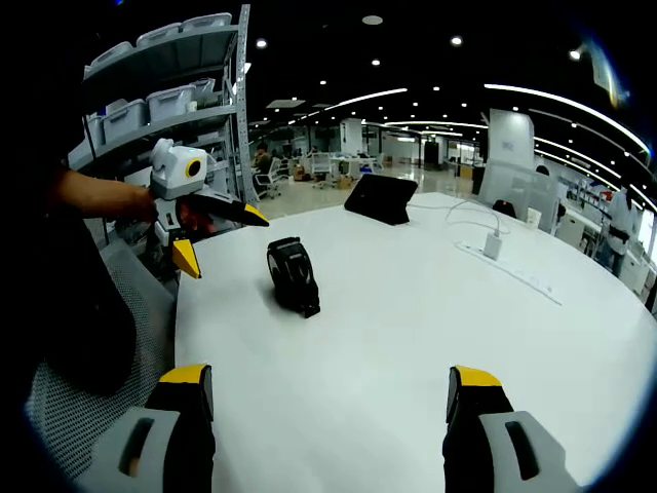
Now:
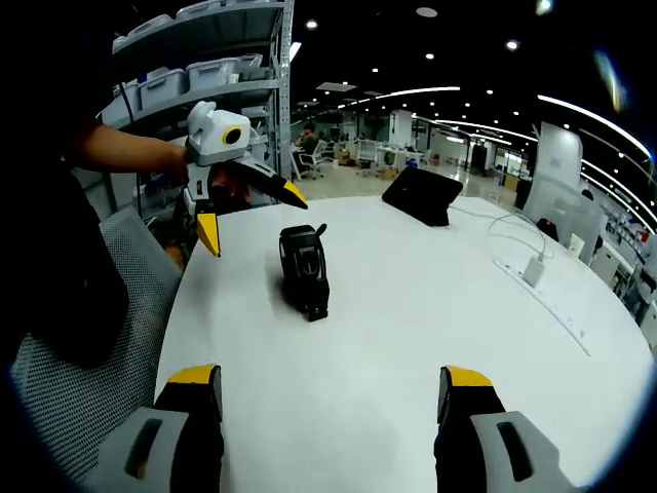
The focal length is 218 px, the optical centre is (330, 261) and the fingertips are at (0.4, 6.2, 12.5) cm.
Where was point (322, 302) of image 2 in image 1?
[314, 300]
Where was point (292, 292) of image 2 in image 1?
[284, 296]
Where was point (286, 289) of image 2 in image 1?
[279, 295]
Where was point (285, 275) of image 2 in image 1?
[275, 284]
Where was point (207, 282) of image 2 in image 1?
[203, 301]
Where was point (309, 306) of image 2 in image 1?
[304, 305]
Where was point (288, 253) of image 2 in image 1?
[279, 262]
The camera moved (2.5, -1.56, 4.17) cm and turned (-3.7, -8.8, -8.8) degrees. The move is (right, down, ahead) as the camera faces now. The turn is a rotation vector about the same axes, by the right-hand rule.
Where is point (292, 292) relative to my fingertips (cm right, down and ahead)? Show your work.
Match in image 1: (284, 296)
Lens distortion: small
With the camera's turn undone = (284, 296) rotated by (3.7, 8.8, 8.8) degrees = (315, 276)
Shift in x = 315 − 292 = 23 px
Pixels from centre = 315 − 330 = -15 px
Depth = (focal length × move right − pixels from centre × move ahead) / shift = (218 × 2.5 − (-15) × 4.17) / 23 = (545 − (-62.55)) / 23 = 607.55 / 23 = 26.4 cm
Right of the camera = (x − centre x) × depth / focal length = (292 − 330) × 26.4 / 218 = -4.6 cm
Down from the camera = (y − centre y) × depth / focal length = (292 − 261) × 26.4 / 218 = 3.8 cm
From the fingertips = (right, down, depth) − fingertips = (-4.6, 3.8, 26.4) − (0.4, 6.2, 12.5) = (-5.0, -2.4, 13.9) cm
Would closing now pinch that exact spot? no
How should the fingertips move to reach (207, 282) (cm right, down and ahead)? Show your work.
Match in image 1: (203, 301)
Lens distortion: too large to triangulate
Depth ≈ 30.1 cm
Right of the camera ≈ -19.2 cm
Down from the camera ≈ 3.3 cm
From the fingertips = (right, down, depth) − fingertips = (-19.2, 3.3, 30.1) − (0.4, 6.2, 12.5) = (-19.6, -2.9, 17.6) cm
Would closing now pinch that exact spot? no
